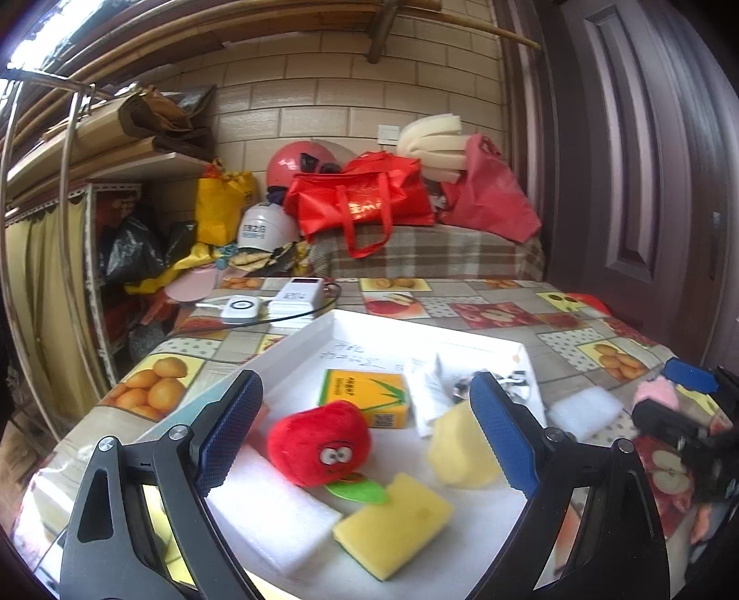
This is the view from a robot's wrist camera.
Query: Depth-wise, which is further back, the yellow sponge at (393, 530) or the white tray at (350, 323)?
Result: Of the pair the yellow sponge at (393, 530) and the white tray at (350, 323), the one farther out is the white tray.
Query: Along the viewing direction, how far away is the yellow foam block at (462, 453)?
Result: Relative to the camera, the yellow foam block at (462, 453) sits at a depth of 15.7 cm.
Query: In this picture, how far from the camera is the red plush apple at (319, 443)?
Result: The distance between the lens and the red plush apple at (319, 443) is 13.9 cm.
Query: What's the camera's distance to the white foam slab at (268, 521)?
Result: From where the picture was taken, the white foam slab at (268, 521) is about 12.0 cm away.
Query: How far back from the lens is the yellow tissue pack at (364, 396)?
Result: The range from the camera to the yellow tissue pack at (364, 396) is 22.8 cm.
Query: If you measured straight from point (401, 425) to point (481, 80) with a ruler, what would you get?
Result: distance from point (401, 425) to point (481, 80) is roughly 141.3 cm
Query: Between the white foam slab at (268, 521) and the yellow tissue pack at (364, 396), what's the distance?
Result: The distance separating the white foam slab at (268, 521) and the yellow tissue pack at (364, 396) is roughly 13.0 cm.
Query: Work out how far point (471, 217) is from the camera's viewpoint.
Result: The estimated depth of point (471, 217) from the camera is 80.0 cm.
